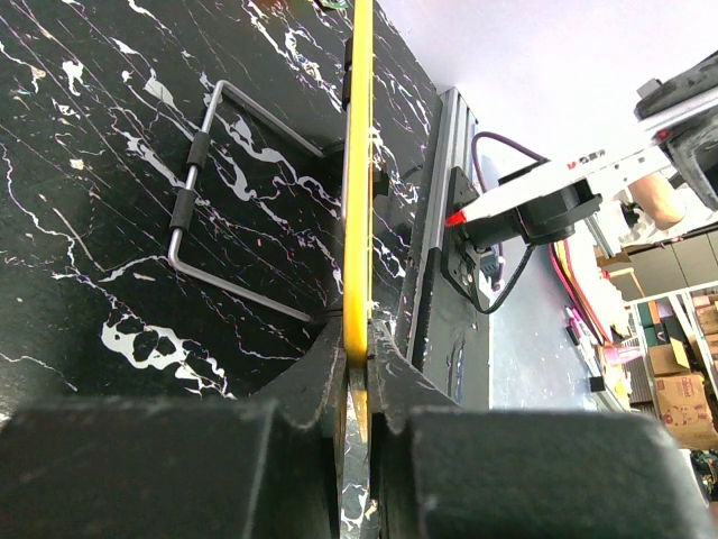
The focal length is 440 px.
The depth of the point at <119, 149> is 238mm.
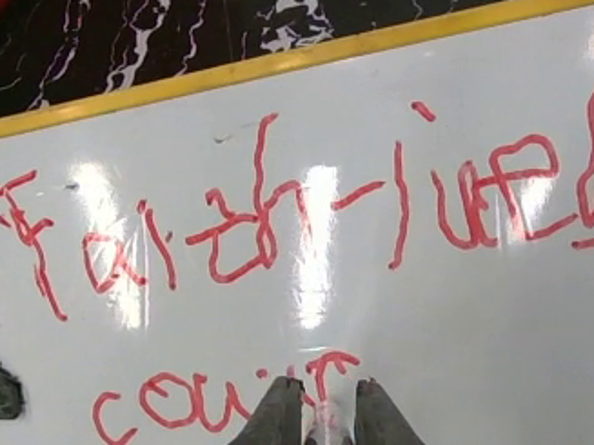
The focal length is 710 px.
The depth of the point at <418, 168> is 212mm.
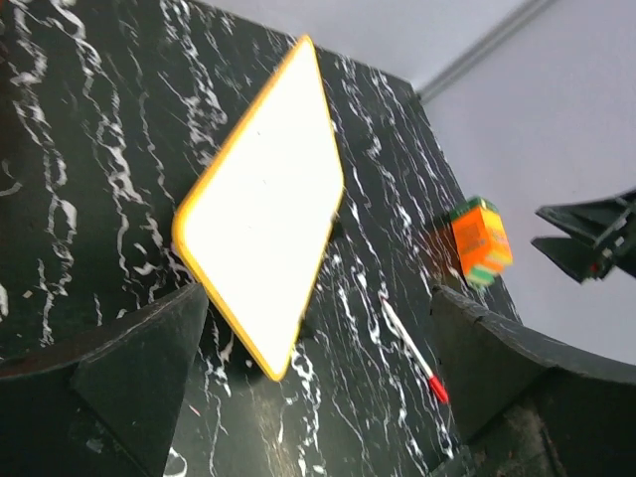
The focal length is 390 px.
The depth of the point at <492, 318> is 110mm.
